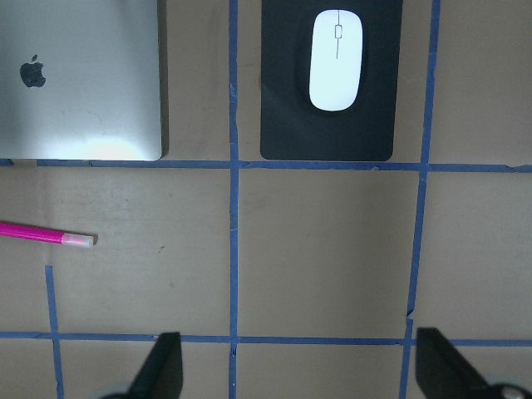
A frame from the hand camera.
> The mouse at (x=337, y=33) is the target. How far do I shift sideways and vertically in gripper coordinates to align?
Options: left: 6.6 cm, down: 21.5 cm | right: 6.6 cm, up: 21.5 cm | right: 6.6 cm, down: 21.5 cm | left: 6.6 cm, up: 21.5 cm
right: 6.6 cm, up: 21.5 cm
